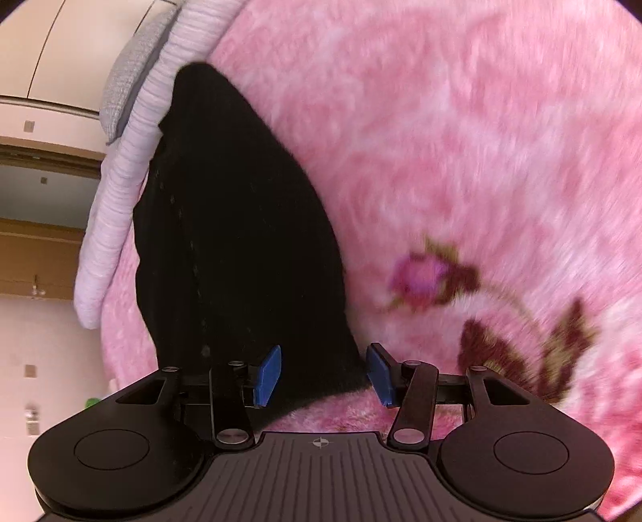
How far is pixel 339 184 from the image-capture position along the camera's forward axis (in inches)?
8.00

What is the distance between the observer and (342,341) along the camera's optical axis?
17.4 cm

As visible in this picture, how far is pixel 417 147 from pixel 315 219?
8.9cm

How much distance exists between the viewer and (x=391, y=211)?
17.1 cm

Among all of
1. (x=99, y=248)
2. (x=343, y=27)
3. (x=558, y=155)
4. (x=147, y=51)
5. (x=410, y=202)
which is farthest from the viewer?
(x=99, y=248)

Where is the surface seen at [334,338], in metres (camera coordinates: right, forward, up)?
(0.007, 0.174, -0.036)

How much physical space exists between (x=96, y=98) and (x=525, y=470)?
2425 mm

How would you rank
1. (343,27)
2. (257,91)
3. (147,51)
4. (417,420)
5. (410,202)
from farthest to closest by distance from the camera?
(147,51)
(257,91)
(343,27)
(410,202)
(417,420)

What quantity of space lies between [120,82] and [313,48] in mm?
620

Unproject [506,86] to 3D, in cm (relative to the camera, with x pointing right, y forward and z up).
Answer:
(10.5, 12.0, 10.9)

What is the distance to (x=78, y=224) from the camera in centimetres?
268.9

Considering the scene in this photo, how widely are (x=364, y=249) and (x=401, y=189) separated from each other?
0.142 ft

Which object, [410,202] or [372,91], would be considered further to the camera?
[372,91]

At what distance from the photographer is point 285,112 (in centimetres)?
27.1

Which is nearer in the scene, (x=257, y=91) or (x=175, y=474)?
(x=175, y=474)

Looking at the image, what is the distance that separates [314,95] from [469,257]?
209 millimetres

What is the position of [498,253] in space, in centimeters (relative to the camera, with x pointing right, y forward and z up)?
(8.4, 12.4, 1.2)

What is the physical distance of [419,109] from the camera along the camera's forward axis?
16.1 cm

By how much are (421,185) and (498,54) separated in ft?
0.35

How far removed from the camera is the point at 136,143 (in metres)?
0.57

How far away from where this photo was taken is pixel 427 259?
0.15 meters

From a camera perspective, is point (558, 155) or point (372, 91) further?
point (372, 91)

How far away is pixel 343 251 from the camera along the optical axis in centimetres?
19.4
